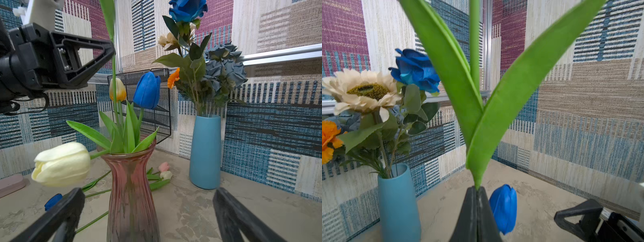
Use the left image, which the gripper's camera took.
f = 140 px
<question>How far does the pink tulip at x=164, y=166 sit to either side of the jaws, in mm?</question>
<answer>Right 62 millimeters</answer>
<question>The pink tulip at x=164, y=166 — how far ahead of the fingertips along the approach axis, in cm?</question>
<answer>32 centimeters</answer>
